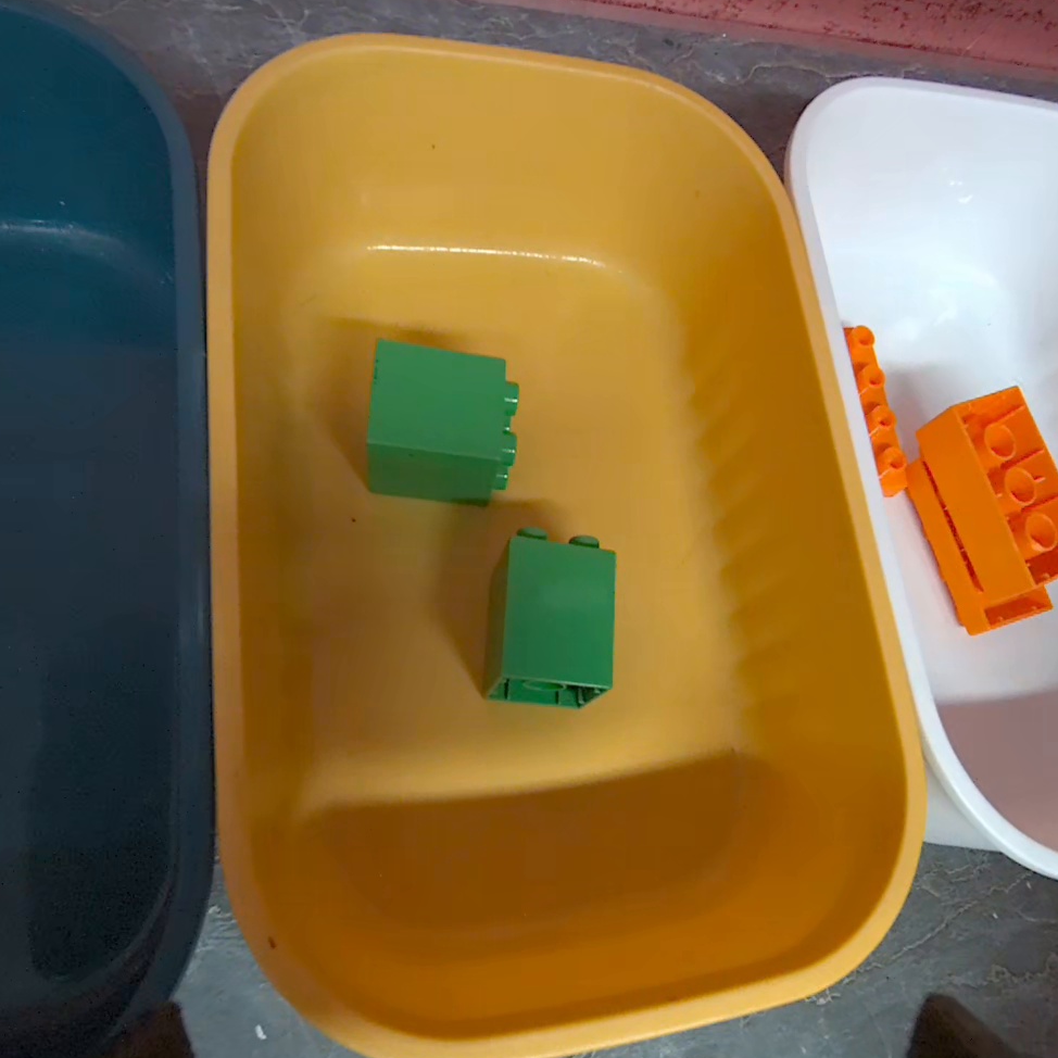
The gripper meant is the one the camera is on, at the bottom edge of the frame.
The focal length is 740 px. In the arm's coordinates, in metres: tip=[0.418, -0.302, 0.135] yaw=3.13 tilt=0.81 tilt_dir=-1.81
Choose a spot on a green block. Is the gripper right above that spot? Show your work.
Green block: at (552, 581)
Going straight down, the gripper lands at: (459, 972)
Error right in the image: about 0.024 m
Error up in the image: about 0.093 m
Image right, in the arm's axes = (cos(yaw), sin(yaw)) = (cos(3.13), sin(3.13)) = (-1.000, 0.012)
Image up, in the arm's axes = (-sin(yaw), cos(yaw)) = (-0.012, -1.000)
Move = error right * image right + error up * image up = 0.024 * (-1.000, 0.012) + 0.093 * (-0.012, -1.000) = (-0.025, -0.093) m
Target = tip + move = (0.418, -0.302) + (-0.025, -0.093) = (0.393, -0.395) m
Length of the move = sqrt((-0.025)^2 + (-0.093)^2) = 0.096 m
Lined up (within 0.02 m)? 0.096 >= 0.02, so no
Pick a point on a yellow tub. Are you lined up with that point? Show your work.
Yellow tub: at (516, 884)
Going straight down, the gripper lands at: (459, 972)
Error right in the image: about 0.021 m
Error up in the image: about 0.018 m
Image right, in the arm's axes = (cos(yaw), sin(yaw)) = (cos(3.13), sin(3.13)) = (-1.000, 0.012)
Image up, in the arm's axes = (-sin(yaw), cos(yaw)) = (-0.012, -1.000)
Move = error right * image right + error up * image up = 0.021 * (-1.000, 0.012) + 0.018 * (-0.012, -1.000) = (-0.021, -0.018) m
Target = tip + move = (0.418, -0.302) + (-0.021, -0.018) = (0.397, -0.320) m
Length of the move = sqrt((-0.021)^2 + (-0.018)^2) = 0.028 m
Lined up (within 0.02 m)? 0.028 >= 0.02, so no
